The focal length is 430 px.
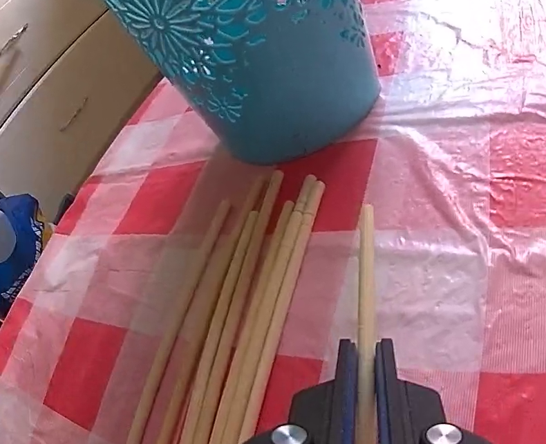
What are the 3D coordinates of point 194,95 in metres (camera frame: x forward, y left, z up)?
(0.203, 0.041, 0.062)

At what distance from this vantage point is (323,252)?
177 mm

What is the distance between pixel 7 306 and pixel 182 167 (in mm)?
606

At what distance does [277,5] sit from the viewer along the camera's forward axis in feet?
0.522

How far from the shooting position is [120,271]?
0.782ft

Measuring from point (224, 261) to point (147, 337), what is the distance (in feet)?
0.177

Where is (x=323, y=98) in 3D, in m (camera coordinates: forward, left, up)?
(0.199, -0.023, 0.060)

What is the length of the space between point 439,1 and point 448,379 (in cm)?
27.0

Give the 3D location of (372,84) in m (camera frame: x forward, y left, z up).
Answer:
(0.218, -0.052, 0.076)

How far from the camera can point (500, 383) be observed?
110 mm

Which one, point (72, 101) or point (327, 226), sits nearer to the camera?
point (327, 226)

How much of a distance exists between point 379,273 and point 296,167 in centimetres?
8.4

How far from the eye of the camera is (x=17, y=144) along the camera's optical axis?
1074mm

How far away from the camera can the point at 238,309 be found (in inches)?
6.98

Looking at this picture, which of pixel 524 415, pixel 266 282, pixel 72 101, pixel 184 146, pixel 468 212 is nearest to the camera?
pixel 524 415

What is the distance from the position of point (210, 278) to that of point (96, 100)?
4.329 feet

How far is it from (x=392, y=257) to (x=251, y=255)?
2.56 inches

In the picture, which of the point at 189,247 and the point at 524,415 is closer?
the point at 524,415

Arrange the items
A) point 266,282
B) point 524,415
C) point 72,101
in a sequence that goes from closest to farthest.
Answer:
1. point 524,415
2. point 266,282
3. point 72,101

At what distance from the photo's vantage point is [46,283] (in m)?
0.272

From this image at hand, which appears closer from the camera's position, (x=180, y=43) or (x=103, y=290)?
(x=180, y=43)

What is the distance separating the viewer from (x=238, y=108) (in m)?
0.199

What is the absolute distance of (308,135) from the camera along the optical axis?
21.2 cm
